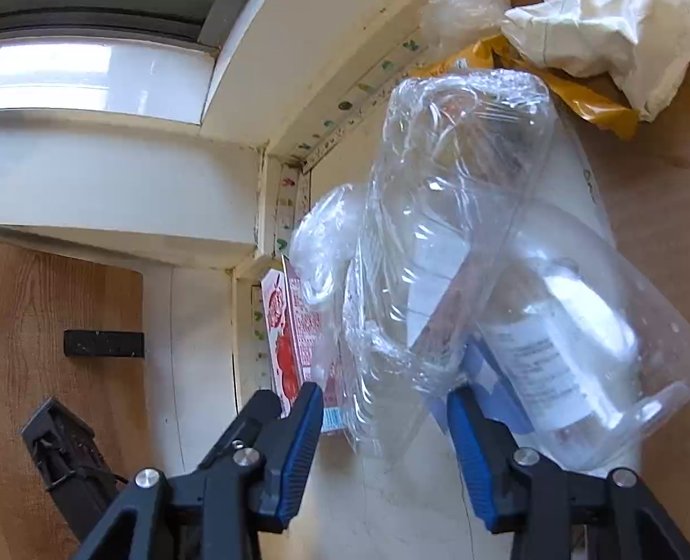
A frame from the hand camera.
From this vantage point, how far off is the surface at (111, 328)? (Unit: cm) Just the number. 25.6
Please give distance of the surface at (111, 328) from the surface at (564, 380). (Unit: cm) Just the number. 32.5
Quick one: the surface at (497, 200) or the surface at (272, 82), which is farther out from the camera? surface at (272, 82)
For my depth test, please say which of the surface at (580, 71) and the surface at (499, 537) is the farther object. surface at (499, 537)
